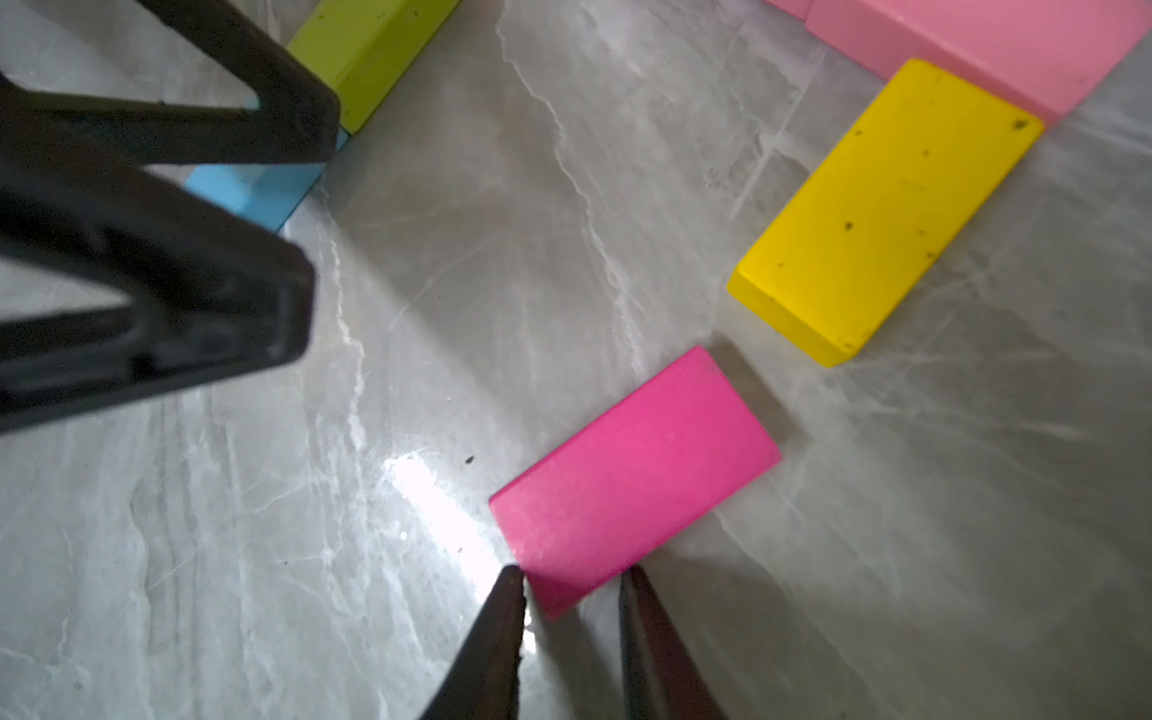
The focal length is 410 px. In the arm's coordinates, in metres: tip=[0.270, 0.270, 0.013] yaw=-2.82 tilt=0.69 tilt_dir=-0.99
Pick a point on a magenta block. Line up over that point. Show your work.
Magenta block: at (637, 475)
Spot straight below the gripper: (574, 590)
Offset right in the image ≈ 0.016 m
Offset up in the image ≈ 0.025 m
Image right, in the arm's axes = (cos(yaw), sin(yaw)) = (cos(-2.82), sin(-2.82)) = (-0.949, -0.316)
Image up, in the arm's axes = (-sin(yaw), cos(yaw)) = (0.316, -0.949)
Move = offset right × image right + offset up × image up = 0.016 × (-0.949, -0.316) + 0.025 × (0.316, -0.949) = (-0.007, -0.029) m
Goal = tip + move = (0.270, 0.270) + (-0.007, -0.029) = (0.263, 0.241) m
Length of the move = √((-0.007)² + (-0.029)²) = 0.030 m
Already lined up (within 0.02 m)? 0.030 ≥ 0.02, so no
